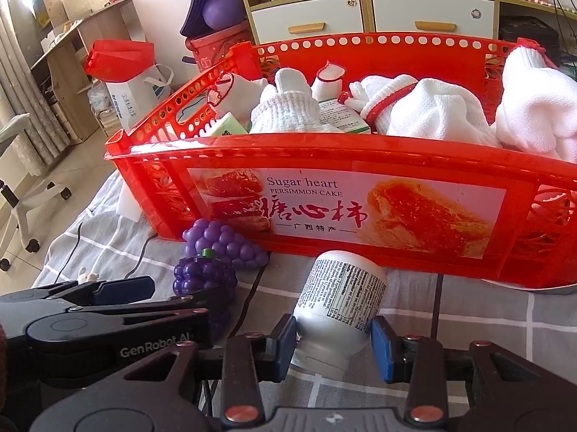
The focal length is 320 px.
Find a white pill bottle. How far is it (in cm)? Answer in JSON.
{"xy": [341, 302], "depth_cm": 14.1}
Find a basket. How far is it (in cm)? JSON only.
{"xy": [567, 243], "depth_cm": 16.4}
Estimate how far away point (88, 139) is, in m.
1.50
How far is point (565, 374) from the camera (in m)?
0.16
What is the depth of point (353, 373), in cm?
18.8
